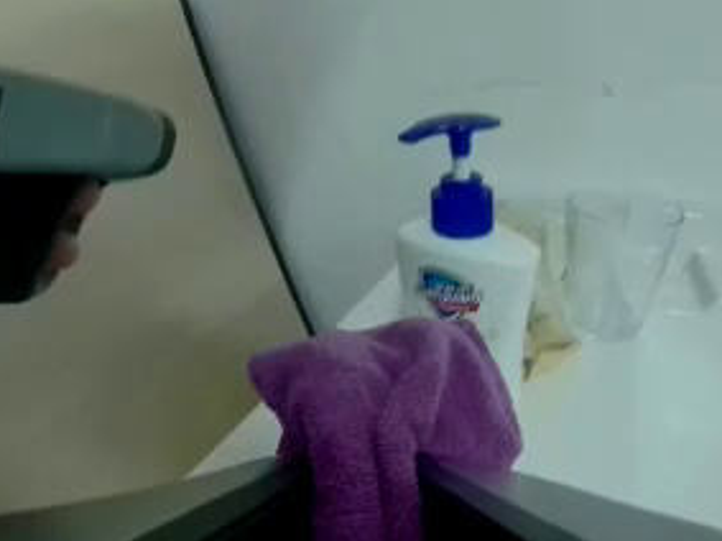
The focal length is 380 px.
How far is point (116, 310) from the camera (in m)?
0.453
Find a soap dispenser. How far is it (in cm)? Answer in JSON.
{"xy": [465, 269], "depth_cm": 17.5}
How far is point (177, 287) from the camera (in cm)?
52.0
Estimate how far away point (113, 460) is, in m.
0.442
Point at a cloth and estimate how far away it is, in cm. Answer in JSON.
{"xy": [363, 401], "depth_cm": 10.3}
